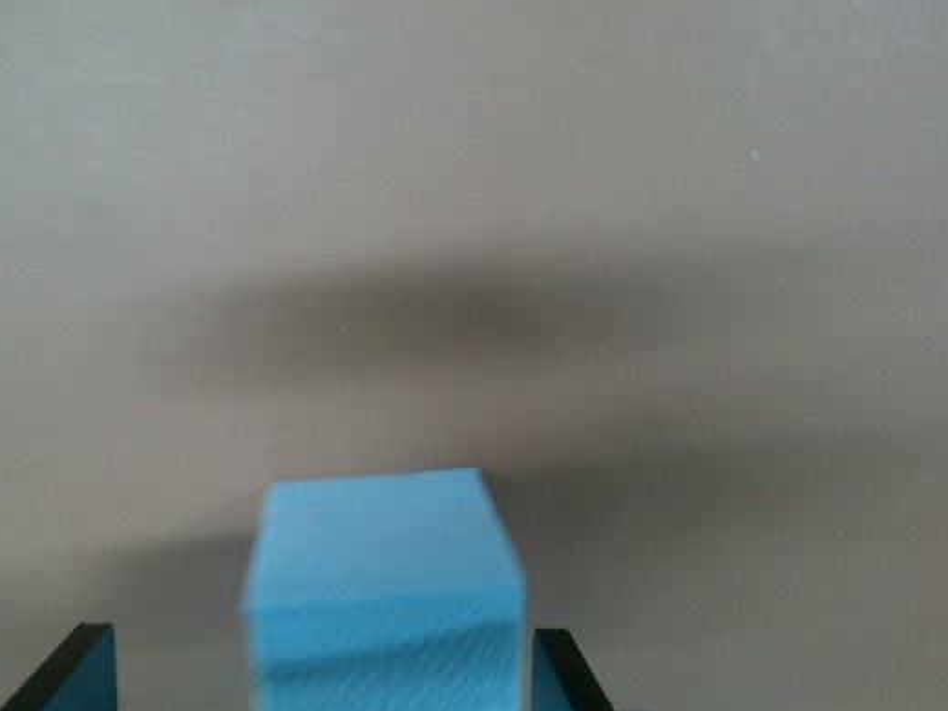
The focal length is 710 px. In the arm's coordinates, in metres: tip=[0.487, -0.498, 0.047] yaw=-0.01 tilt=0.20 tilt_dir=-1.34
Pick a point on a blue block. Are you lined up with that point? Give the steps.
Blue block: at (384, 642)
Where the gripper would land: (326, 641)
Error right in the image: about 0.013 m
Error up in the image: about 0.016 m
Image right, in the arm's axes = (cos(yaw), sin(yaw)) = (cos(-0.01), sin(-0.01)) = (1.000, -0.010)
Image up, in the arm's axes = (-sin(yaw), cos(yaw)) = (0.010, 1.000)
Move = error right * image right + error up * image up = 0.013 * (1.000, -0.010) + 0.016 * (0.010, 1.000) = (0.013, 0.016) m
New position = tip + move = (0.487, -0.498) + (0.013, 0.016) = (0.500, -0.482) m
Distance to move = sqrt(0.013^2 + 0.016^2) = 0.021 m
Lined up (within 0.02 m)? 0.021 >= 0.02, so no
